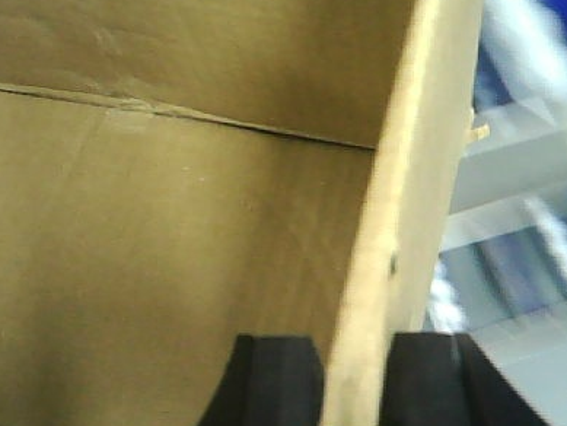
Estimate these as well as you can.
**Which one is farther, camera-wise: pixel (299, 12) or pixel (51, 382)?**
Pixel (51, 382).

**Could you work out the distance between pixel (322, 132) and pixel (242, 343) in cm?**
22.1 centimeters.

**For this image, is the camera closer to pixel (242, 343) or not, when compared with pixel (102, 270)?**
Yes.

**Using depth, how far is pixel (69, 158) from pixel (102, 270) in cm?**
6.1 centimeters.

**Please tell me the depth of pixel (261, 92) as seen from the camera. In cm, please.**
30.2 centimeters.

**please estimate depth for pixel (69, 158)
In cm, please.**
34.8 centimeters.

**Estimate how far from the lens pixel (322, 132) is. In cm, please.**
32.0 centimeters.

